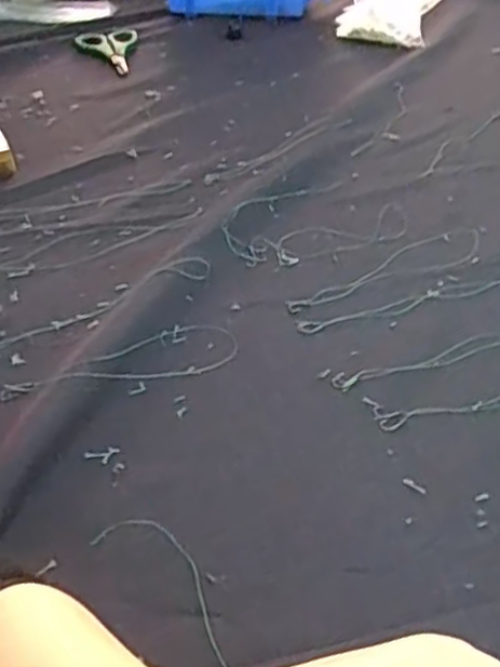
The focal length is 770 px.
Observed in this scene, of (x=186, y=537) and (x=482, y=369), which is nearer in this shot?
(x=186, y=537)

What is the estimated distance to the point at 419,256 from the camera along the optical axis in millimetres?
508

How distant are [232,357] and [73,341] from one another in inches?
3.55

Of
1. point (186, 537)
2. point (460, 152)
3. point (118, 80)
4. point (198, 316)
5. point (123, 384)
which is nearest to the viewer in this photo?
point (186, 537)

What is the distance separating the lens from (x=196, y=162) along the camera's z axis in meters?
0.591

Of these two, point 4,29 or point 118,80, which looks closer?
point 118,80

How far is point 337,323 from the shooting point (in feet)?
1.486

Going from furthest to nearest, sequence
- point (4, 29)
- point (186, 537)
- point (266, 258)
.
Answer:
point (4, 29)
point (266, 258)
point (186, 537)

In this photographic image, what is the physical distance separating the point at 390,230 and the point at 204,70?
298 millimetres

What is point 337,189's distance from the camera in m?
0.570

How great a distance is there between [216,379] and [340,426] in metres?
0.073

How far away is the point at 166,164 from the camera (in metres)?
0.591

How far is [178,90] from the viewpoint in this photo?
0.696 m

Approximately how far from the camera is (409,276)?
49.2cm

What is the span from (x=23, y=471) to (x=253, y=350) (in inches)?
5.71

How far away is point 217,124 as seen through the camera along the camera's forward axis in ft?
2.111

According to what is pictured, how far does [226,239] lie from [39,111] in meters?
0.268

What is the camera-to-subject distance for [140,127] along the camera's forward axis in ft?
2.114

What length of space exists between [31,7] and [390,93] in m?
0.411

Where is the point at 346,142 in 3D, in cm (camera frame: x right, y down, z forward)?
(7.7, -15.3, 62.1)

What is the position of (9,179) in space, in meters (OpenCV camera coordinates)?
(-0.175, -0.111, 0.564)

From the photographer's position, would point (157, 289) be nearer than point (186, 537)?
No

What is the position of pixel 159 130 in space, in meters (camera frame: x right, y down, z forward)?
(-0.074, -0.166, 0.636)
